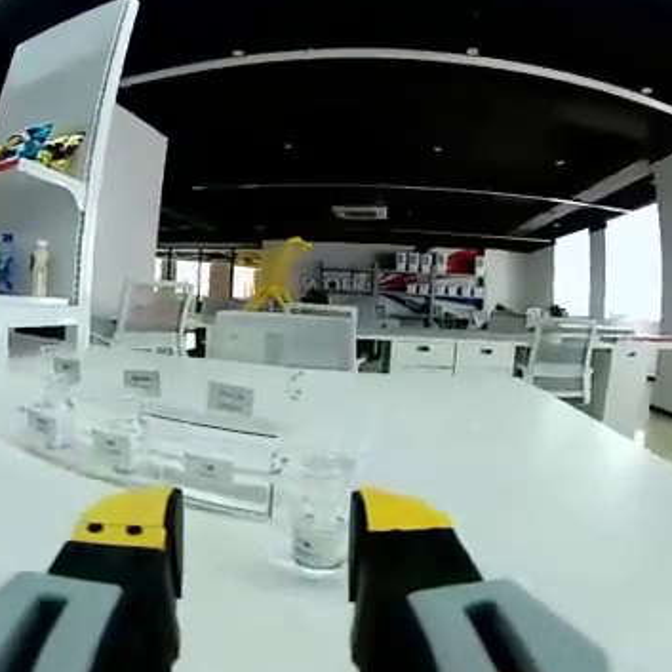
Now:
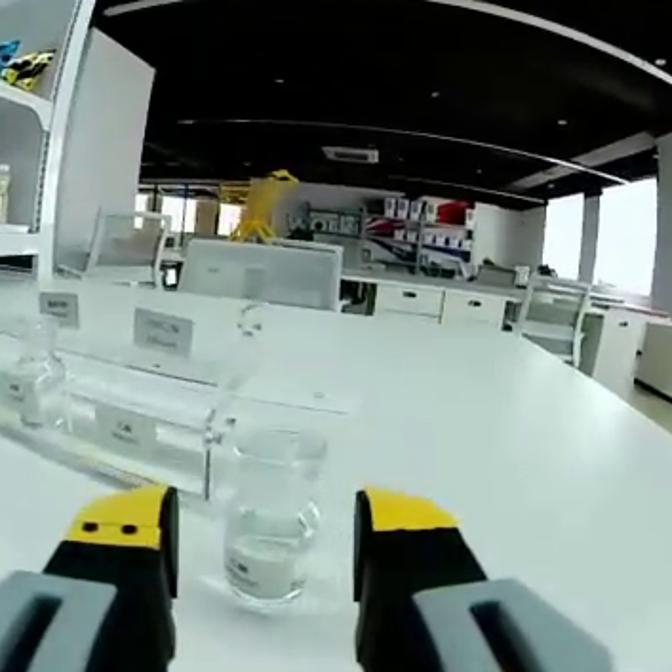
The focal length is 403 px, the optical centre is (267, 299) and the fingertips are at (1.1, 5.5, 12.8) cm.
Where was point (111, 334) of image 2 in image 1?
[185, 400]
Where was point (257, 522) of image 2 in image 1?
[315, 513]
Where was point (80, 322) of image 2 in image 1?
[162, 393]
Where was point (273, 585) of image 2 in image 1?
[329, 554]
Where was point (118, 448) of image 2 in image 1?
[203, 484]
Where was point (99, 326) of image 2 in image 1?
[179, 395]
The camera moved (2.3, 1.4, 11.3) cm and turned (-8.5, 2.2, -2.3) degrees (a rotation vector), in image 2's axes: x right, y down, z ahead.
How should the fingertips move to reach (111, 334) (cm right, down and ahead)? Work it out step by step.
Same point in image 1: (185, 400)
Lens distortion: too large to triangulate
Depth by eye ≈ 29.7 cm
Right of the camera ≈ -12.2 cm
Down from the camera ≈ 2.7 cm
Offset = (right, down, depth) − fingertips = (-12.2, 2.7, 29.7) − (1.1, 5.5, 12.8) = (-13.3, -2.8, 16.9) cm
If I closed now, would that point be between the fingertips? no
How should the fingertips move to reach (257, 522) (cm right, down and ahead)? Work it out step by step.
Same point in image 1: (315, 513)
Lens distortion: too large to triangulate
Depth by eye ≈ 14.8 cm
Right of the camera ≈ -0.4 cm
Down from the camera ≈ 9.2 cm
Offset = (right, down, depth) − fingertips = (-0.4, 9.2, 14.8) − (1.1, 5.5, 12.8) = (-1.5, 3.7, 2.0) cm
If I closed now, would that point be between the fingertips? no
